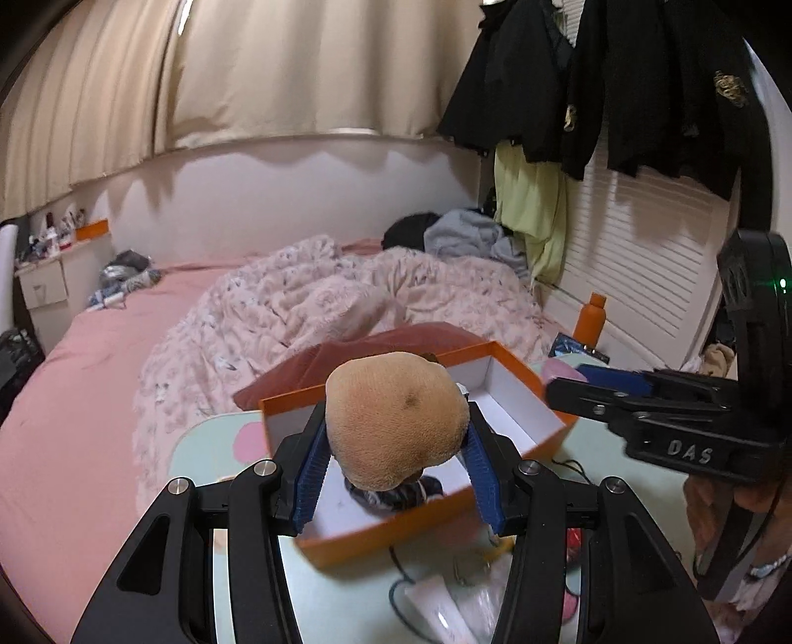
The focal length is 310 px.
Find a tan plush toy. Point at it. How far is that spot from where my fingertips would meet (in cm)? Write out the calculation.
Where the fingertips would meet: at (392, 408), depth ≈ 13.1 cm
Tan plush toy: at (397, 416), depth ≈ 9.5 cm
Ahead = object depth - fingertip depth = 9.5 - 13.1 = -3.6 cm
Right of the fingertips ≈ 0.2 cm
Down from the fingertips ≈ -0.7 cm
Total distance = sqrt(ahead^2 + right^2 + down^2) = sqrt((-3.6)^2 + 0.2^2 + (-0.7)^2) = 3.7 cm
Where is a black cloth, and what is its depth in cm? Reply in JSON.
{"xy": [510, 94], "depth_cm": 70.2}
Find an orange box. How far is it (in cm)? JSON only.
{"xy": [507, 392], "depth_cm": 30.9}
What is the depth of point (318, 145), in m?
1.11
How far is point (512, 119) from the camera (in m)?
0.73
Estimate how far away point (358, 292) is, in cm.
56.6
